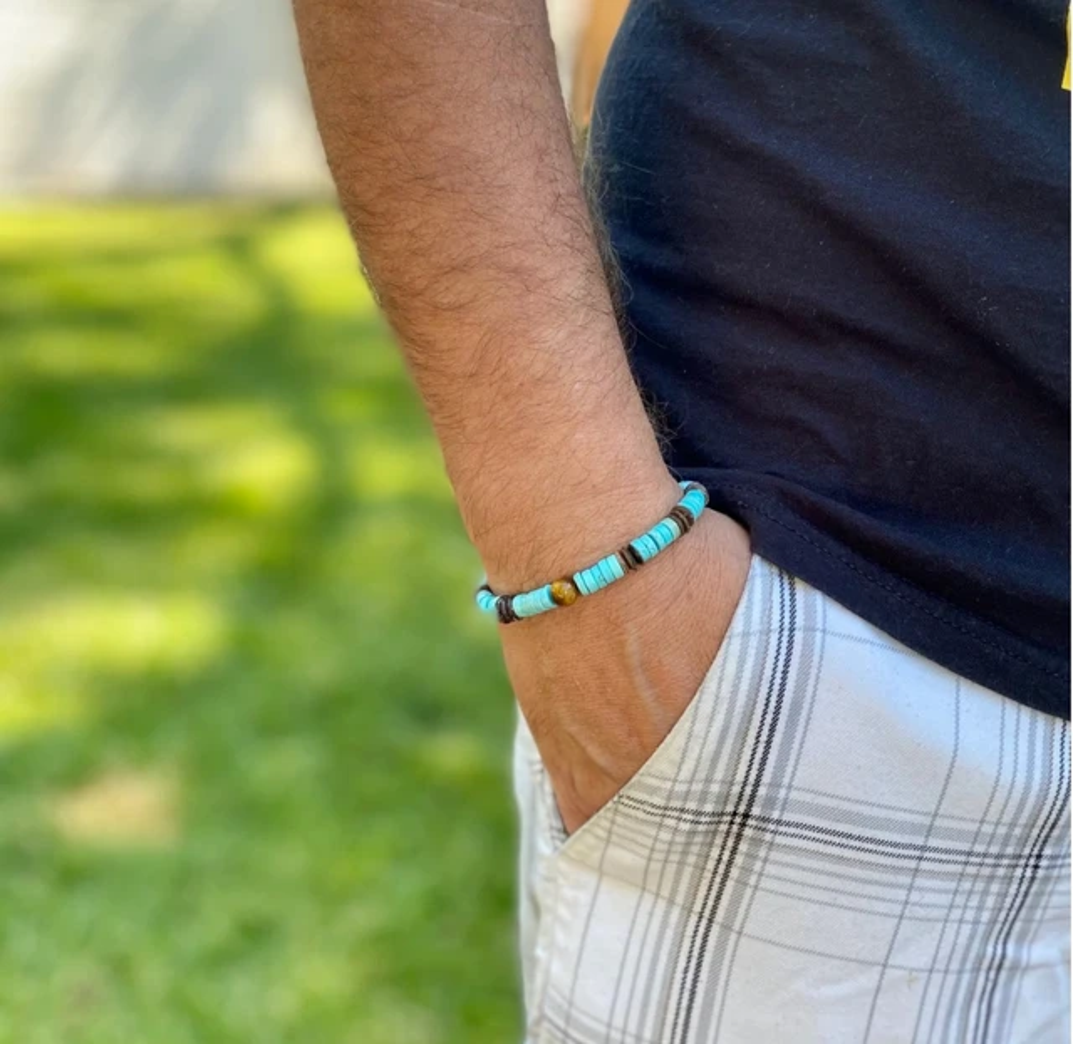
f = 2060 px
**Guess the length of the beaded bracelet.**
2.7in

**What distance is the beaded bracelet from the camera at?**
22.5in

